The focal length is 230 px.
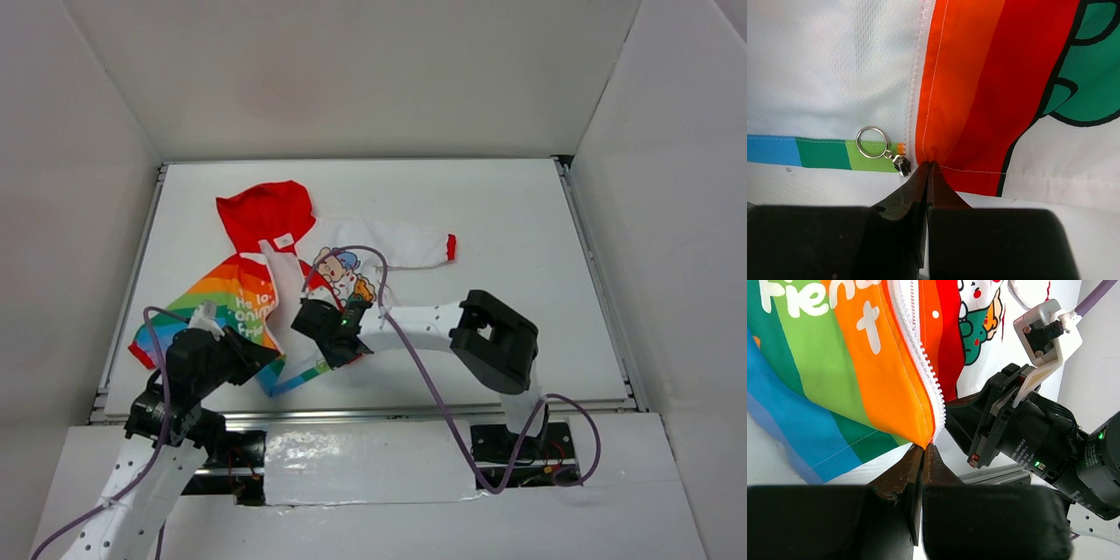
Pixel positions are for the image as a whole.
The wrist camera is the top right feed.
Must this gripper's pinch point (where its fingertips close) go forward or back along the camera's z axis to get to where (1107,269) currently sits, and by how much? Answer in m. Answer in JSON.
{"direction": "forward", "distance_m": 0.051}

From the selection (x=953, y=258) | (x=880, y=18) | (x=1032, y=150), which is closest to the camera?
(x=953, y=258)

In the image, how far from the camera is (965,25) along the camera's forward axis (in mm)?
111

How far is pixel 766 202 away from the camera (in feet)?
0.572

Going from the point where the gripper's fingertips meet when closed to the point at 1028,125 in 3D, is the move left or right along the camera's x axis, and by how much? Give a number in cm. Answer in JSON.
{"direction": "right", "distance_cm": 5.7}

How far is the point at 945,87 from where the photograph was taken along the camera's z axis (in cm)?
12.6

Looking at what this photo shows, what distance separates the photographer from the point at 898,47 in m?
0.121

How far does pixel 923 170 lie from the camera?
0.126 metres

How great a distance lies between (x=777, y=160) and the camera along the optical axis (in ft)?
0.512

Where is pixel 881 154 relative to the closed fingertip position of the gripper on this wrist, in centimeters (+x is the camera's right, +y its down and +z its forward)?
(-3.2, -0.8, 0.1)

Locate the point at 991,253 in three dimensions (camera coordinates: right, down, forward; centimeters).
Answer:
(0.7, 1.5, 3.0)

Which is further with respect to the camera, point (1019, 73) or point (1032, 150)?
point (1032, 150)

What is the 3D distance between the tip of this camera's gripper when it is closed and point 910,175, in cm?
1.9

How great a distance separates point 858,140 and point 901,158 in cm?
3.0

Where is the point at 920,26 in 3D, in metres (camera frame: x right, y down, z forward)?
(-0.009, -0.056, 0.115)

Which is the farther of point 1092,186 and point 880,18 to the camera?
point 1092,186

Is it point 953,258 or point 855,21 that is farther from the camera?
point 855,21

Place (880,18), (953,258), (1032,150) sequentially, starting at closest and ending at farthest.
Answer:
(953,258) < (880,18) < (1032,150)

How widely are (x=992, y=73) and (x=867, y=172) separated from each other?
0.105 meters

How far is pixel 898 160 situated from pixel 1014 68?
0.089 m

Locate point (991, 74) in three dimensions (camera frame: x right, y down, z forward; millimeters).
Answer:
(28, -34, 121)

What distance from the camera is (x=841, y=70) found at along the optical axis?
0.423ft

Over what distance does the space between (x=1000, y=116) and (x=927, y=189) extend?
0.200 feet

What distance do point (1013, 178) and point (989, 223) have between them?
0.126 m

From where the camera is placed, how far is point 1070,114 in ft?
0.417

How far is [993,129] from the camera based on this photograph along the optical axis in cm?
13.3

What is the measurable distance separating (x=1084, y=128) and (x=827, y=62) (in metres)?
0.150
